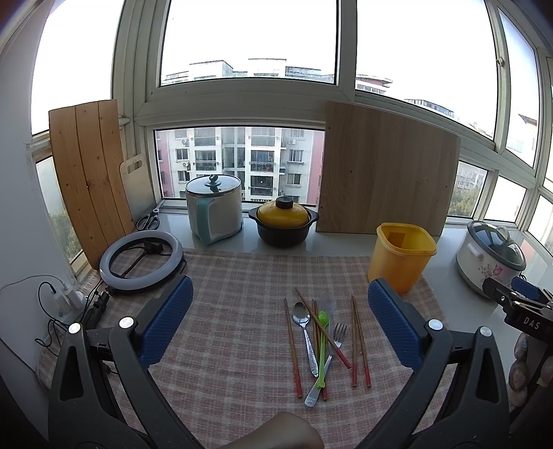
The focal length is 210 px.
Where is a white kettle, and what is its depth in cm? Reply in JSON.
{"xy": [214, 197], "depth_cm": 54.0}
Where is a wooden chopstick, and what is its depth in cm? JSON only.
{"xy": [367, 374], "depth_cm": 26.9}
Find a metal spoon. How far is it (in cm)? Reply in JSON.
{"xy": [300, 314], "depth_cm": 39.7}
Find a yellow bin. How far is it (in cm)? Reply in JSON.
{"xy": [398, 262], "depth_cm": 38.7}
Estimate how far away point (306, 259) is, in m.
0.558
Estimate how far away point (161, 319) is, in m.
0.074
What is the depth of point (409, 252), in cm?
36.5
